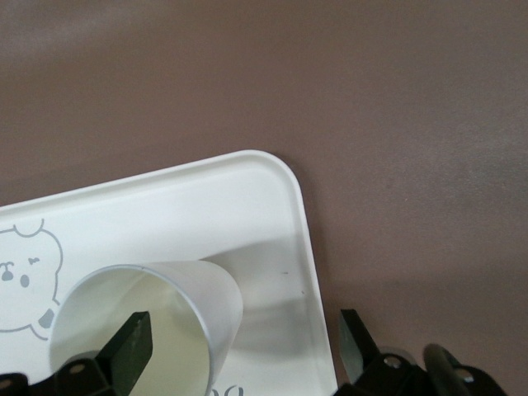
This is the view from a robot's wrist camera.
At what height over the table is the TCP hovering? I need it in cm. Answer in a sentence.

The tips are 4.3 cm up.

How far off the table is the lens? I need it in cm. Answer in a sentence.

It's 20.4 cm up.

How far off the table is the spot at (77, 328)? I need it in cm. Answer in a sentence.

Its height is 7.2 cm.

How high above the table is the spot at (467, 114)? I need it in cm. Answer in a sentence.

It's 0.0 cm up.

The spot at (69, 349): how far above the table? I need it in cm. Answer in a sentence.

It's 7.6 cm up.

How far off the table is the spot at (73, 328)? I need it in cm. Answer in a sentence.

Its height is 7.4 cm.

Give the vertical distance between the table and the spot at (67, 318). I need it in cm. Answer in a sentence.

It's 7.8 cm up.

